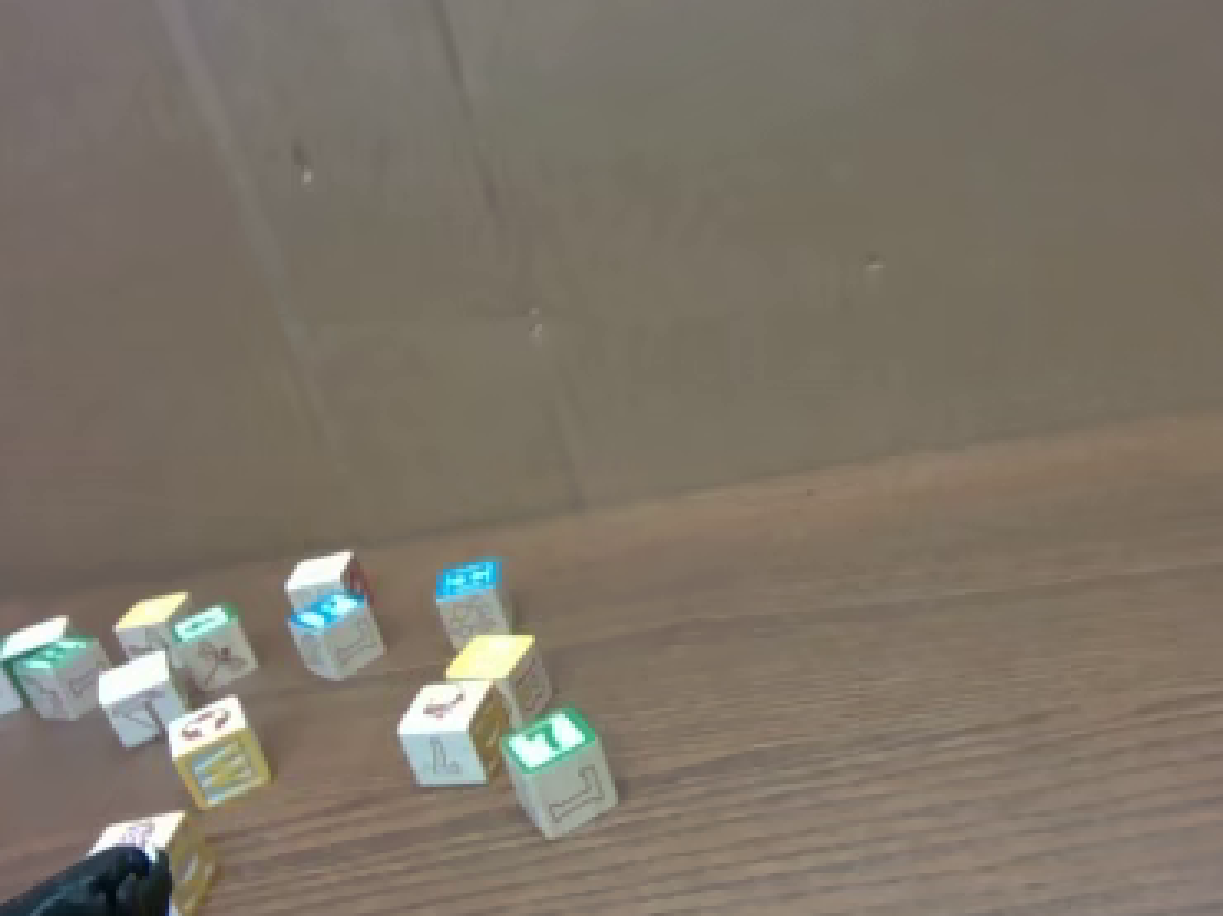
Q1. The pale wooden cube at (550, 752) is not as close as the white cube at (140, 689) to which side edge of the photo, right or left?
A1. Left.

Q2. If someone who confuses left with right were asked to point at the object on the left here, which would they point at, the white cube at (140, 689) or the pale wooden cube at (550, 752)?
A2. The pale wooden cube.

